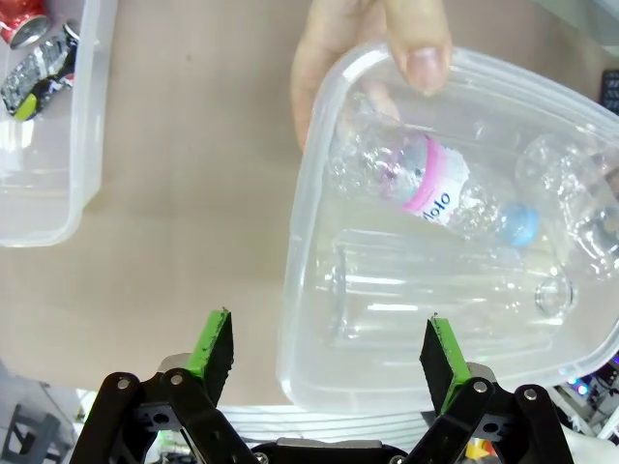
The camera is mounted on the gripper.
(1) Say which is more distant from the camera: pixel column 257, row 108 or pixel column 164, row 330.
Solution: Pixel column 164, row 330.
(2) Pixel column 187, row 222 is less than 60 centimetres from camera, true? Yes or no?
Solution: Yes.
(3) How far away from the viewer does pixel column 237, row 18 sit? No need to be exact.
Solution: Around 29 centimetres.
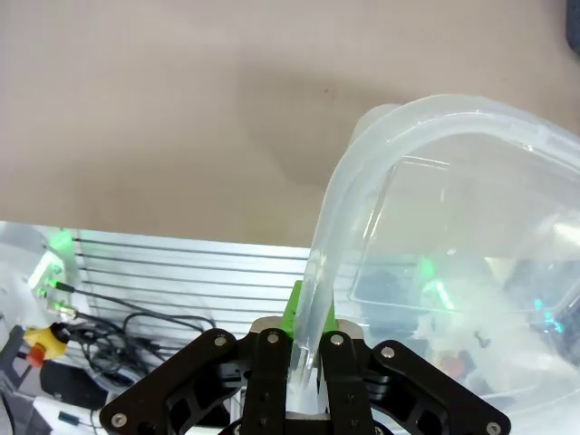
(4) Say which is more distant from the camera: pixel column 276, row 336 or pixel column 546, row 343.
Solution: Pixel column 546, row 343.
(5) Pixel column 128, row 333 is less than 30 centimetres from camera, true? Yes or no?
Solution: No.
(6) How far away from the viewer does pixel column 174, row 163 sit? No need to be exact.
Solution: Around 28 centimetres.
